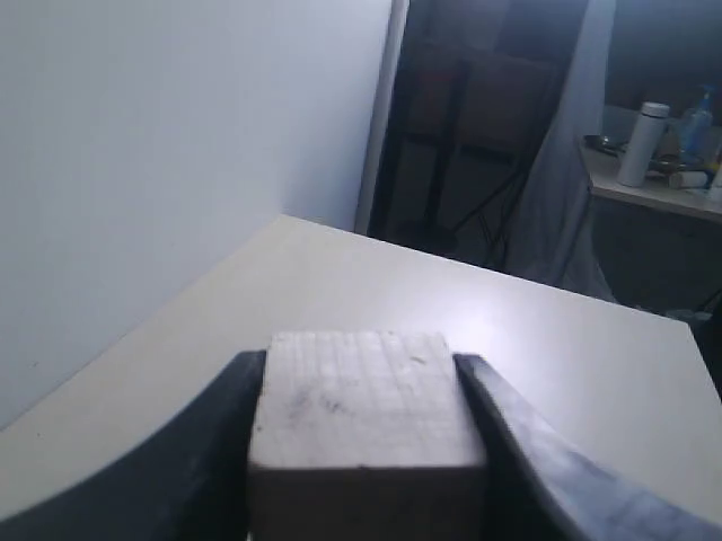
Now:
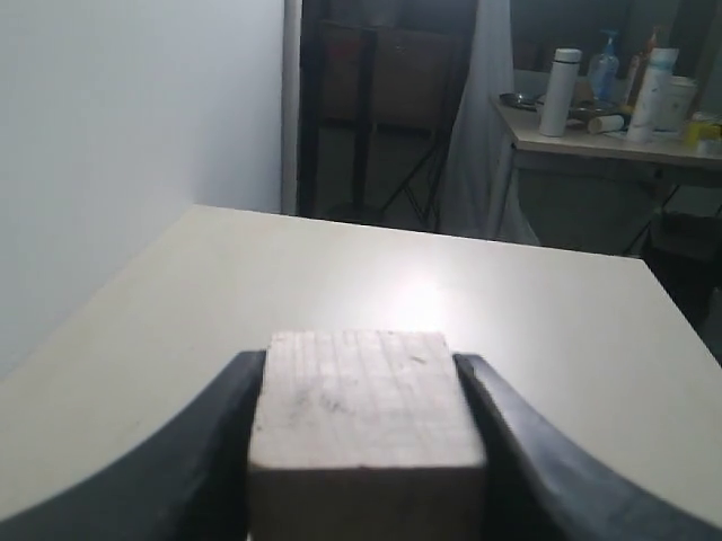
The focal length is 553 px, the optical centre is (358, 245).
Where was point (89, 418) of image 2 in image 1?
[184, 387]
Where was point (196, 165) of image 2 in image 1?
[288, 181]
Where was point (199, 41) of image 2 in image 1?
[306, 76]
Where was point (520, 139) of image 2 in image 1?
[595, 185]
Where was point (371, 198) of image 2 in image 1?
[444, 218]
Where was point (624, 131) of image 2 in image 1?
[706, 189]
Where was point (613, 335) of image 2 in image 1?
[640, 392]
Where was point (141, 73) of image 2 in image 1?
[256, 106]
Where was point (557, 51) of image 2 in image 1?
[645, 104]
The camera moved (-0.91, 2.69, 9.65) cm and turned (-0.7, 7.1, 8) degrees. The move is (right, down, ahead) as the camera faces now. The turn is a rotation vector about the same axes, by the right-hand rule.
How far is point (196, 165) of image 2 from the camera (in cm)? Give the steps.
In image 1: (288, 181)
Lens distortion: small
With the camera's turn undone = (288, 181) rotated by (0.7, -7.1, -8) degrees = (208, 188)
Parallax in y = 188 - 165 = 23 px
Pixels from centre = 188 - 245 = -57 px
Depth = (focal length · move down - pixels from centre · move ahead) / parallax = (553 · 2.69 - (-57) · 9.65) / 23 = (1487.57 - (-550.05)) / 23 = 2037.62 / 23 = 88.6 cm
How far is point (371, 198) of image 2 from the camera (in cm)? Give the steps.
In image 1: (444, 218)
Lens distortion: small
With the camera's turn undone = (444, 218) rotated by (0.7, -7.1, -8) degrees = (370, 205)
Parallax in y = 205 - 198 = 7 px, too small to triangulate
Depth by eye ≈ 301.8 cm
